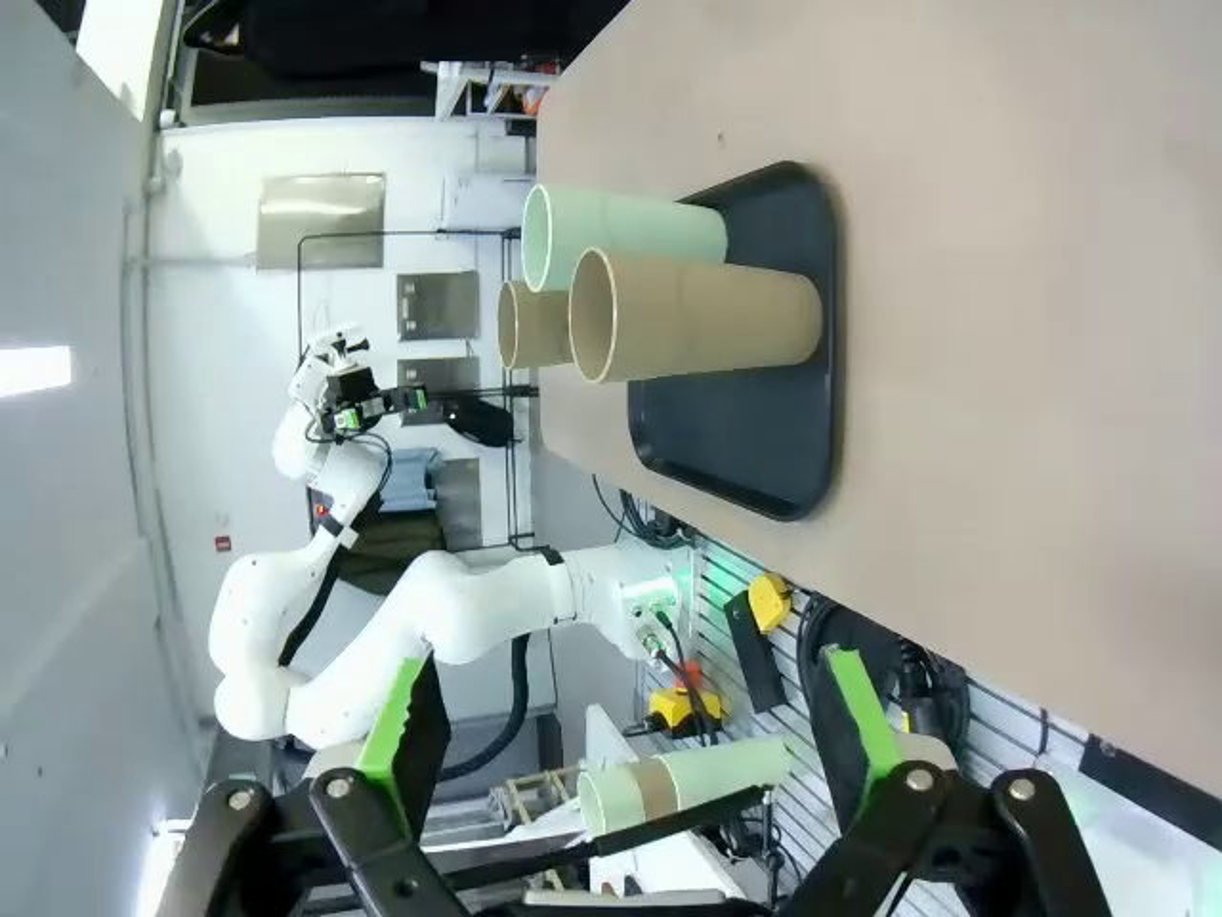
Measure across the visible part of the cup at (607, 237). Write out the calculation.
Actual span ≈ 17.3 cm
Edges: (522, 237), (726, 237)
Span in the image = 726 − 522 = 204 px
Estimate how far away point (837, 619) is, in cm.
66.8
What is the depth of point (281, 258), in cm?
375.7
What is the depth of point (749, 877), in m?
0.814
